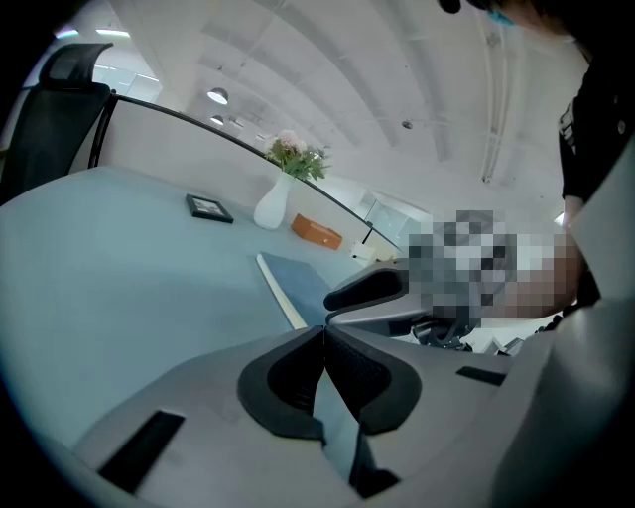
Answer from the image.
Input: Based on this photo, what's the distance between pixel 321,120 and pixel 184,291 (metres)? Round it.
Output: That's roughly 5.5 m.
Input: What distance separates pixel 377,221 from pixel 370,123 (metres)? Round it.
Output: It comes to 2.9 m.
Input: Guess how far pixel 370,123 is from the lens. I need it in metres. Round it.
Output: 3.1 m.
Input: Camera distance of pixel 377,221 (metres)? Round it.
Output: I'd say 4.6 m.
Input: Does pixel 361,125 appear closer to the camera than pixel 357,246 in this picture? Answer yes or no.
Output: no
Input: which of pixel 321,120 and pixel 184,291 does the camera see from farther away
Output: Pixel 321,120 is further.
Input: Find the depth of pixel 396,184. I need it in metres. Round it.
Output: About 3.5 m from the camera.
